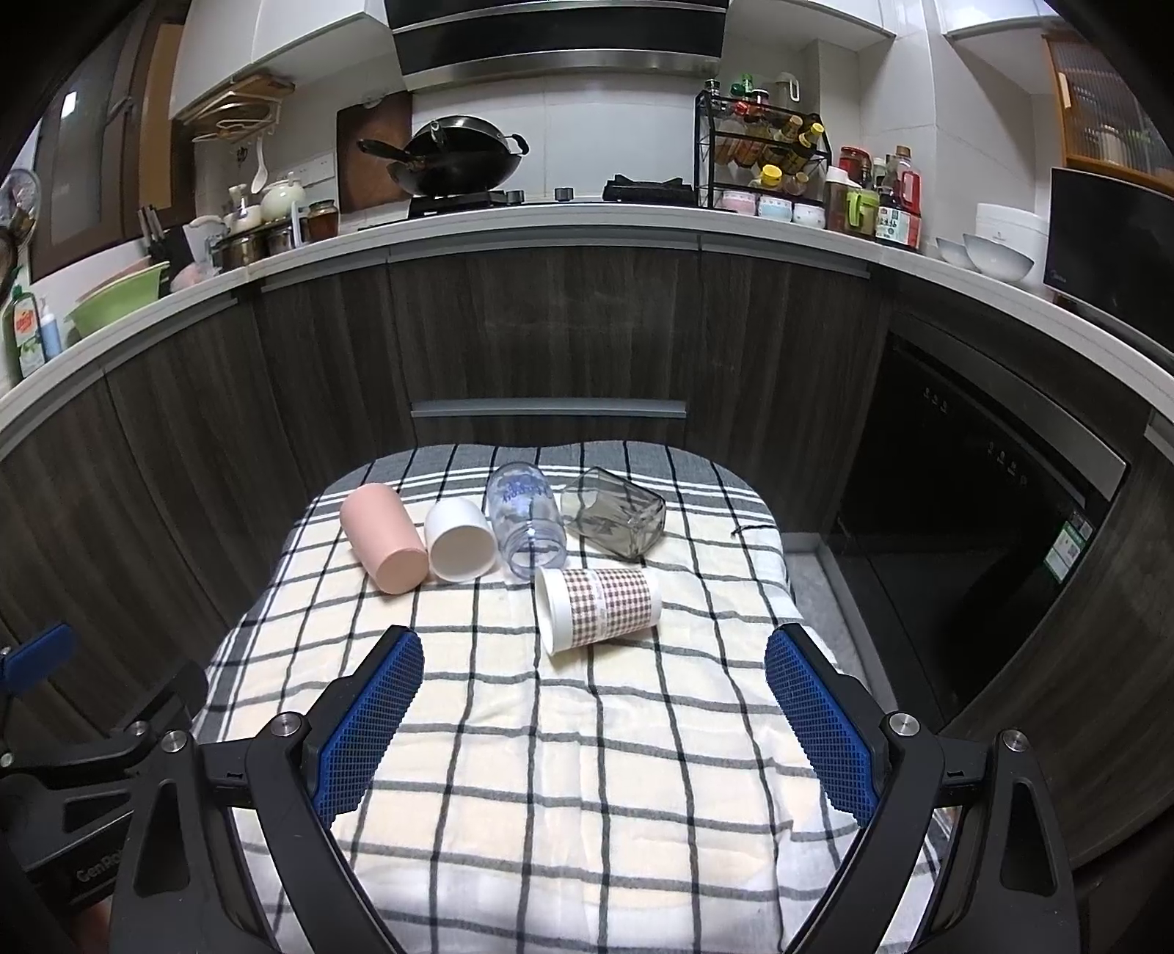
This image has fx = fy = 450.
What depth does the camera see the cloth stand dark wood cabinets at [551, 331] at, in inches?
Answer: 32 in
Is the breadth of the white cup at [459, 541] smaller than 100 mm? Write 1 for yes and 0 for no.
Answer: 1
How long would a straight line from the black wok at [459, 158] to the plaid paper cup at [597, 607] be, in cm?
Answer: 96 cm
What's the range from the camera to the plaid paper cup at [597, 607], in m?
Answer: 0.34 m
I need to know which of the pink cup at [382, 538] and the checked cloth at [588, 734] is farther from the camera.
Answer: The pink cup
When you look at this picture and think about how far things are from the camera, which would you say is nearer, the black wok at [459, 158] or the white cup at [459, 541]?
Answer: The white cup
